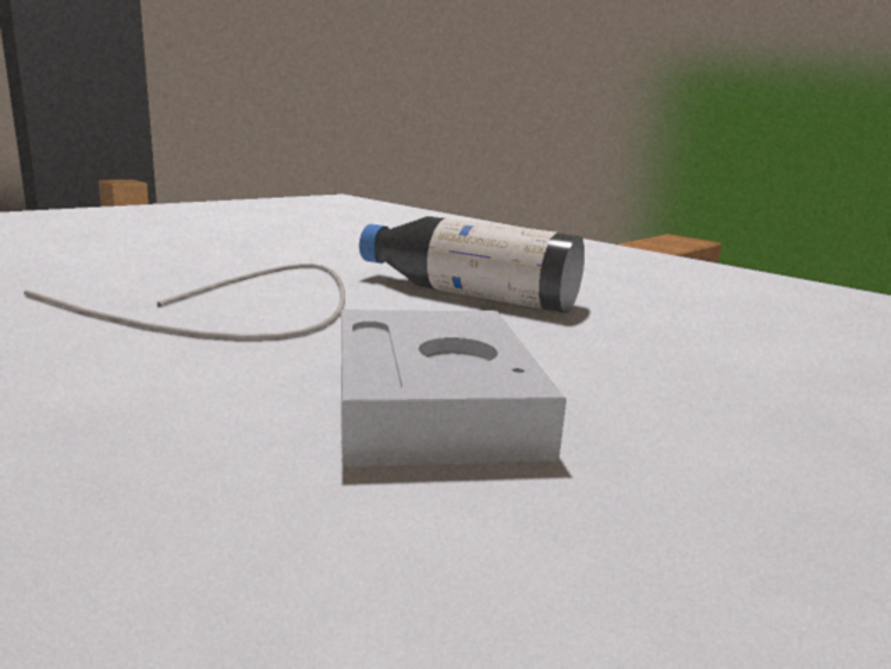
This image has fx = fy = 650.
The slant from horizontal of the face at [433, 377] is 0°.
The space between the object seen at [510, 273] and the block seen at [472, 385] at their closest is 0.089m.
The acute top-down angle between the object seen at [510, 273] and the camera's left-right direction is 27°.
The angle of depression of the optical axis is 18°.
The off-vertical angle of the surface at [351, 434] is 0°.
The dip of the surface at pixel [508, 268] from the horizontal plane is 83°.
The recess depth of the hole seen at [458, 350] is 0.007m.
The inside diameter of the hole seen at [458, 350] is 0.035m.
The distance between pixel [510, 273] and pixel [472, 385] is 0.200m.
